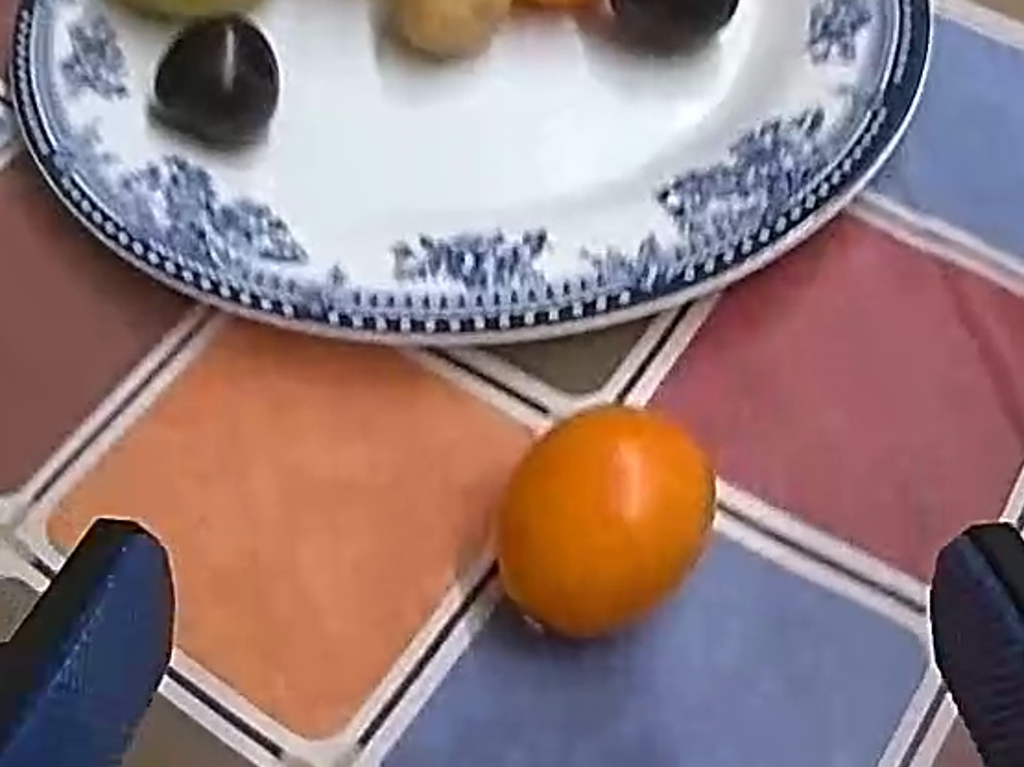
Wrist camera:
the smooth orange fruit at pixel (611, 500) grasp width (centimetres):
3
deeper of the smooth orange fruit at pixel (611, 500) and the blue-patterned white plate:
blue-patterned white plate
